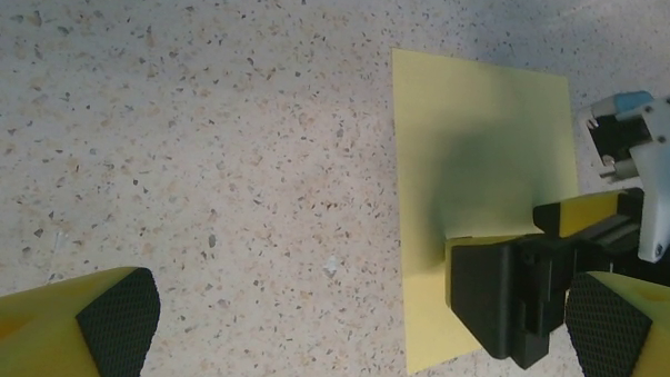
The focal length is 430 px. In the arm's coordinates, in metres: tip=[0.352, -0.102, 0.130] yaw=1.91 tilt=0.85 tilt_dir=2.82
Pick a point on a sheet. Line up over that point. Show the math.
Sheet: pixel (478, 134)
Where the gripper would land: (206, 243)
Offset right in the image ≈ 0.179 m
Offset up in the image ≈ 0.064 m
Image right, in the arm's axes = (cos(yaw), sin(yaw)) = (cos(1.91), sin(1.91)) = (-0.333, 0.943)
Image up, in the arm's axes = (-sin(yaw), cos(yaw)) = (-0.943, -0.333)
Move = offset right × image right + offset up × image up = 0.179 × (-0.333, 0.943) + 0.064 × (-0.943, -0.333) = (-0.120, 0.147) m
New position = tip + move = (0.352, -0.102) + (-0.120, 0.147) = (0.232, 0.045) m
Distance to move = √((-0.120)² + 0.147²) = 0.190 m
Lined up already (within 0.02 m)? 0.190 ≥ 0.02, so no
